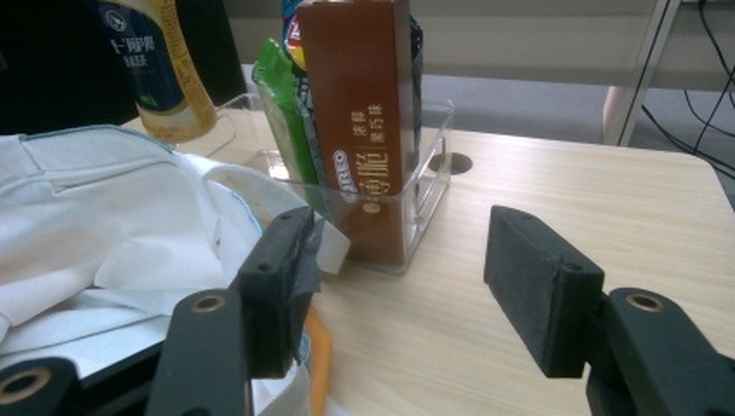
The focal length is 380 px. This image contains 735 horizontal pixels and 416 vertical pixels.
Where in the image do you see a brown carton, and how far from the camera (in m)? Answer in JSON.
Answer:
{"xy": [361, 111], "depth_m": 0.224}

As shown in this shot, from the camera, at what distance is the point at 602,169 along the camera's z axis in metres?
0.391

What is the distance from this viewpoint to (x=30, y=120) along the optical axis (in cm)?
109.2

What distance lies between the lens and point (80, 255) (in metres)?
0.308

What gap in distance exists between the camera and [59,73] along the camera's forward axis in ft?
3.743

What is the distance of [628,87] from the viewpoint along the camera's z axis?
4.327ft

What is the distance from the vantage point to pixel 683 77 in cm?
121.8

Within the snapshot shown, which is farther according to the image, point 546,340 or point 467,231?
point 467,231

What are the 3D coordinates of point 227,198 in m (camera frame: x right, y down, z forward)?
(-0.064, -0.005, 0.173)

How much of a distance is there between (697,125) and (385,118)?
6.705 ft

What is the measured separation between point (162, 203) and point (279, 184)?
160 mm

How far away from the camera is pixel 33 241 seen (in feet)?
0.950

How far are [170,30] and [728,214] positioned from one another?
474 millimetres

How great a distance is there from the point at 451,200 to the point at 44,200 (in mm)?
338

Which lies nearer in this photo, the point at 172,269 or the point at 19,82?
the point at 172,269

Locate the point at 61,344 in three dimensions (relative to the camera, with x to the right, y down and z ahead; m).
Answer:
(-0.219, 0.097, 0.268)

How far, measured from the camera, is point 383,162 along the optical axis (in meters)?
0.242

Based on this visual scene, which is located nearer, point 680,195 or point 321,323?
point 321,323
